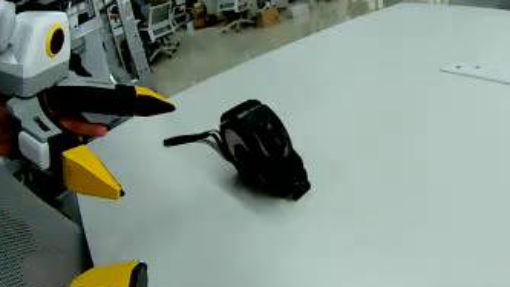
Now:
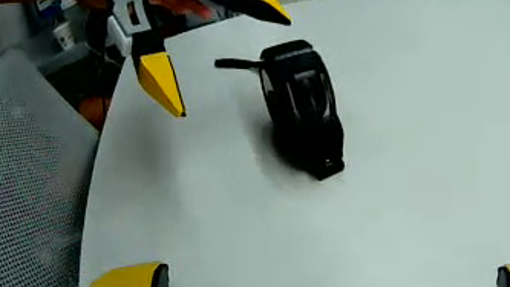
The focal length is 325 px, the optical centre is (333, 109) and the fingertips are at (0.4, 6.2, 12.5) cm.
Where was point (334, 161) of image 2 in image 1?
[302, 182]
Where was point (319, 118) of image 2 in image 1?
[282, 154]
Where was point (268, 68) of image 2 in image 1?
[233, 126]
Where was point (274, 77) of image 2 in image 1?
[241, 131]
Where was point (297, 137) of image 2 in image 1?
[269, 172]
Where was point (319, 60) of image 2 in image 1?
[270, 110]
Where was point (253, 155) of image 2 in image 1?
[233, 200]
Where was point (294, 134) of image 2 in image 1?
[267, 170]
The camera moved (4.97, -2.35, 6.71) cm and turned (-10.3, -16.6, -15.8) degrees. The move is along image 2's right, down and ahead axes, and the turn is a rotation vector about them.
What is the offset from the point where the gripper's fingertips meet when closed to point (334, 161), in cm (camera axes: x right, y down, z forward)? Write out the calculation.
In image 1: (302, 182)
Lens distortion: small
Without the rotation = (302, 182) rotated by (10.3, 16.6, 15.8) degrees = (385, 125)
Parallax in x = 385 - 334 = 51 px
Pixels from centre = 385 - 333 = 52 px
Depth = (focal length · move right - pixels from centre · move ahead) / parallax = (325 · 4.97 - 52 · 6.71) / 51 = (1615.25 - 348.92) / 51 = 1266.33 / 51 = 24.8 cm
Right of the camera = (x - centre x) · depth / focal length = (334 - 333) · 24.8 / 325 = 0.1 cm
Down from the camera = (y - centre y) · depth / focal length = (161 - 109) · 24.8 / 325 = 4.0 cm
Offset = (right, down, depth) - fingertips = (0.1, 4.0, 24.8) - (0.4, 6.2, 12.5) = (-0.3, -2.2, 12.3) cm
Between the fingers? no
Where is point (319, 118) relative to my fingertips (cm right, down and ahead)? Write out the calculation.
In image 1: (282, 154)
Lens distortion: small
Without the rotation = (282, 154) rotated by (10.3, 16.6, 15.8) degrees = (374, 93)
Parallax in x = 374 - 319 = 55 px
Pixels from centre = 374 - 333 = 41 px
Depth = (focal length · move right - pixels from centre · move ahead) / parallax = (325 · 4.97 - 41 · 6.71) / 55 = (1615.25 - 275.11) / 55 = 1340.14 / 55 = 24.4 cm
Right of the camera = (x - centre x) · depth / focal length = (319 - 333) · 24.4 / 325 = -1.1 cm
Down from the camera = (y - centre y) · depth / focal length = (118 - 109) · 24.4 / 325 = 0.7 cm
Offset = (right, down, depth) - fingertips = (-1.1, 0.7, 24.4) - (0.4, 6.2, 12.5) = (-1.5, -5.5, 11.9) cm
Between the fingers? no
